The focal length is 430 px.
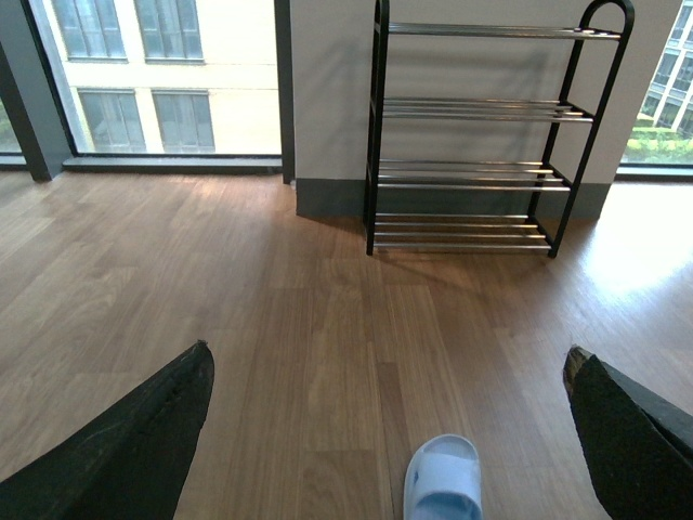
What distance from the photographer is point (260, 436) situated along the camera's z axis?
0.659 metres

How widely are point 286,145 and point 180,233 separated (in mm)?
451

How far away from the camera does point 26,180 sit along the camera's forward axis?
1.536 metres

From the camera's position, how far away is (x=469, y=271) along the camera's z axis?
1.028 meters

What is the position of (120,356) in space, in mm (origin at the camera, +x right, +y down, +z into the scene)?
(-413, 168, 786)

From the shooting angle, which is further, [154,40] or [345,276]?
[154,40]

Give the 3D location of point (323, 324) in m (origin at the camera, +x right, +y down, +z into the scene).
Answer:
(-0.046, 0.119, 0.866)

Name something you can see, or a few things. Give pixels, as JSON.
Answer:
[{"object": "rack", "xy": [476, 142]}]

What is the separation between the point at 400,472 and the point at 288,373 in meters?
0.254

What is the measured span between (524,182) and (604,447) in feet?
4.227

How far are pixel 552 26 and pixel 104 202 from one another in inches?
53.72

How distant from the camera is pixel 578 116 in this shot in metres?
1.046

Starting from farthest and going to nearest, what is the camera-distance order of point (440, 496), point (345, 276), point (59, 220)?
point (59, 220)
point (345, 276)
point (440, 496)

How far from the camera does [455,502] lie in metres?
0.550

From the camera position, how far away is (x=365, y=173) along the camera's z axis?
1.217 metres

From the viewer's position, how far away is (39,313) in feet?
2.949

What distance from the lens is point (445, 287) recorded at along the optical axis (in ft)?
3.190
